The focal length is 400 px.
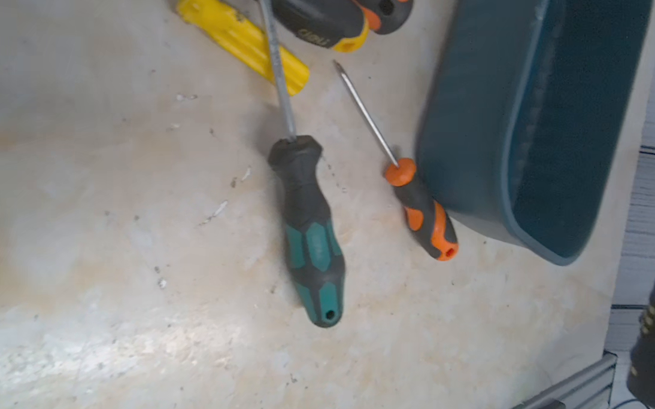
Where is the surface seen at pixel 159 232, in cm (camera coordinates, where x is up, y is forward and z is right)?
(-1.2, 17.0, -7.5)

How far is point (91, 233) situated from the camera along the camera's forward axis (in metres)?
0.149

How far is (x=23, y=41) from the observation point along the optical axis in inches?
4.93

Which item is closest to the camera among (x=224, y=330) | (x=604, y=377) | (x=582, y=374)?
(x=224, y=330)

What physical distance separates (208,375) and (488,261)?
0.896 ft

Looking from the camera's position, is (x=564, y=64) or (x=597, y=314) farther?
(x=597, y=314)

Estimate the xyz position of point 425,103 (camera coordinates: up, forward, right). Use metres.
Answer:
(0.065, 0.291, 0.064)

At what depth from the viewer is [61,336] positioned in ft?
0.479

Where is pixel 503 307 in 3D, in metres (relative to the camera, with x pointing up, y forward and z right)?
(-0.091, 0.416, 0.160)

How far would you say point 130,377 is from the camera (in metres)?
0.169

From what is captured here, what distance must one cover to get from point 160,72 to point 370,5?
4.39 inches

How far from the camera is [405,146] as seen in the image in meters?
0.283

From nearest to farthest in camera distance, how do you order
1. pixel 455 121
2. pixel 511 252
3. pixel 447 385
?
pixel 455 121 → pixel 447 385 → pixel 511 252

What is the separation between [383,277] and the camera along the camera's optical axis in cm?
28.5

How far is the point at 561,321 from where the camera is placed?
528mm

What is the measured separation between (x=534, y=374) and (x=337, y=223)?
1.214 ft

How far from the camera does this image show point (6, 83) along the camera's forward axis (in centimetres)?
12.3

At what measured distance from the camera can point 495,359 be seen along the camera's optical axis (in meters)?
0.420

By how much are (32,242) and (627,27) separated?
1.431ft

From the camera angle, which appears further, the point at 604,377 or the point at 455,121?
the point at 604,377

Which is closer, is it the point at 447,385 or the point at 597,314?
the point at 447,385

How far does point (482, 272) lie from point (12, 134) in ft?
1.178
